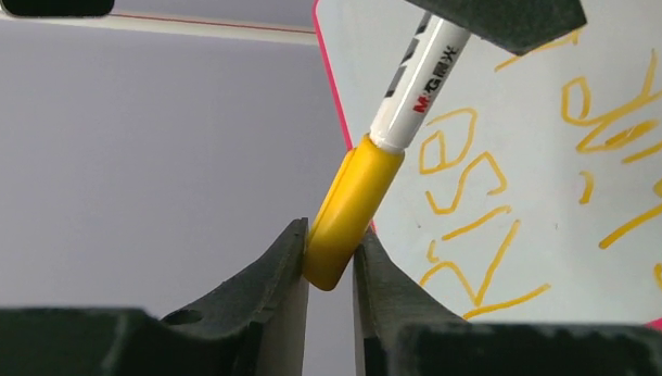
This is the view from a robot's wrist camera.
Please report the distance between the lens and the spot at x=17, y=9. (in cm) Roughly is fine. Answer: 15 centimetres
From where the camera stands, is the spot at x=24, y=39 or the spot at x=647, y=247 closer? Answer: The spot at x=647, y=247
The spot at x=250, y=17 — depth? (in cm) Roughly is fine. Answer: 69 centimetres
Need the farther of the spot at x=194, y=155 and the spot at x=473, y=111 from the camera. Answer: The spot at x=194, y=155
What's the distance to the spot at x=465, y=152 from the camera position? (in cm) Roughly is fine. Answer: 32 centimetres
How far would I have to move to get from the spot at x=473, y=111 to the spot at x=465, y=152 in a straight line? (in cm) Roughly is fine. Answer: 3 centimetres
